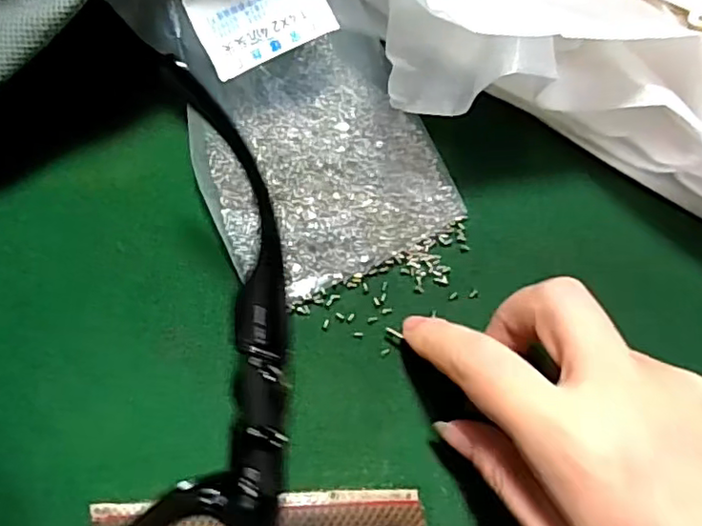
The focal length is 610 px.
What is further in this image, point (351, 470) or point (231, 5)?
point (351, 470)

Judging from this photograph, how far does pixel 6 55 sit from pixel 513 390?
0.184 m

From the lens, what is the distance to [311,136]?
0.228 meters

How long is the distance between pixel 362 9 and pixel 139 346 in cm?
15.3

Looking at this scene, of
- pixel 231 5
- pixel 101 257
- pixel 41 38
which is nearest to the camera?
pixel 41 38

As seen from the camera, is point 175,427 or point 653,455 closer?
point 653,455

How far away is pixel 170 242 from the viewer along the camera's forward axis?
0.224 metres

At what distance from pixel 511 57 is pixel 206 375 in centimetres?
15.5

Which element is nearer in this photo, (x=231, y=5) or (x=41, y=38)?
(x=41, y=38)

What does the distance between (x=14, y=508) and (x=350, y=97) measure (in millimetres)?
194

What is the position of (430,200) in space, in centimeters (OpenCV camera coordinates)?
(3.0, -2.5, 23.7)

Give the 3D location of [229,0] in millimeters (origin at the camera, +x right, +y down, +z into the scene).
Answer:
(-42, -90, 199)

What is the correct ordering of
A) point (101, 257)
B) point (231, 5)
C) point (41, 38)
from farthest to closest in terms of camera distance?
point (101, 257)
point (231, 5)
point (41, 38)

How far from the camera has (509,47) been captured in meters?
0.205

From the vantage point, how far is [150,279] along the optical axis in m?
0.224

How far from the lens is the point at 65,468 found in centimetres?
21.5

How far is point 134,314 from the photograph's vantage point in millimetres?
222

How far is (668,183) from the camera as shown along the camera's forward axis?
0.254 m

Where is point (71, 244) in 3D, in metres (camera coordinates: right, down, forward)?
(-0.105, -0.007, 0.217)

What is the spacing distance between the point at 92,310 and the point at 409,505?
0.450ft

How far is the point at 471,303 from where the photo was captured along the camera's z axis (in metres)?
0.243

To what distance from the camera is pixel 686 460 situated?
17.5cm

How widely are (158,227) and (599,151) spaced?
0.175 metres
